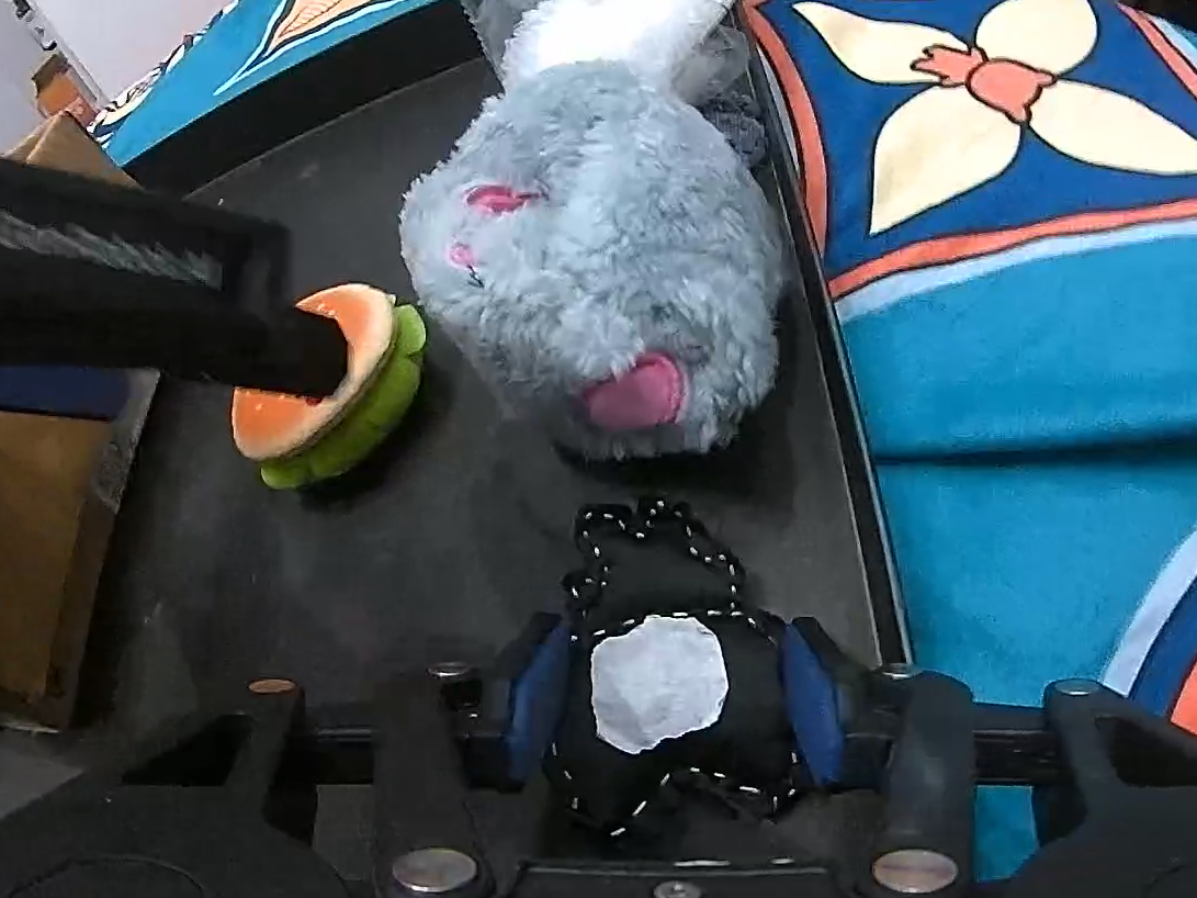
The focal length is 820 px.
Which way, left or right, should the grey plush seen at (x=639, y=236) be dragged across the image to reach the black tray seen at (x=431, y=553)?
left
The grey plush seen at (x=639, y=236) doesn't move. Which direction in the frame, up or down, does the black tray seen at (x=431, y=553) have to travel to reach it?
up
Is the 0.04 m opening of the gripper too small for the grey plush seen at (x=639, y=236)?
yes
